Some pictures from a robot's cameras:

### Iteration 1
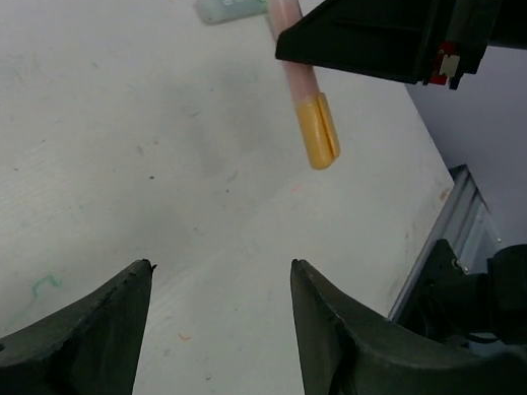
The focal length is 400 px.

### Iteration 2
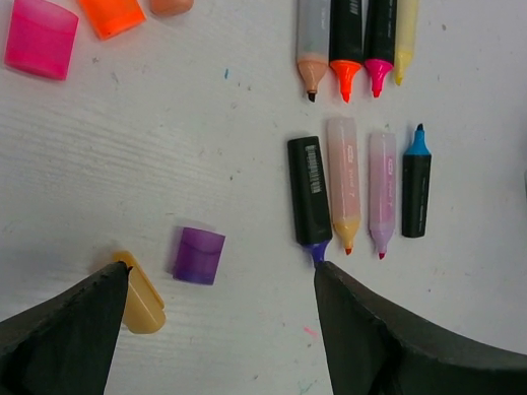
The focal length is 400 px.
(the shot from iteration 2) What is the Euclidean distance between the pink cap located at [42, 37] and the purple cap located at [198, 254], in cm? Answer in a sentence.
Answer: The pink cap located at [42, 37] and the purple cap located at [198, 254] are 13.2 centimeters apart.
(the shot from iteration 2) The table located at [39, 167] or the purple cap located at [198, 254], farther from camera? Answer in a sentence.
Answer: Between the table located at [39, 167] and the purple cap located at [198, 254], the object deeper in the scene is the purple cap.
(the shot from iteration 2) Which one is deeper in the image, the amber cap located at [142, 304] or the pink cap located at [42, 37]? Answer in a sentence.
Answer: From the camera's viewpoint, the farther of the pink cap located at [42, 37] and the amber cap located at [142, 304] is the amber cap.
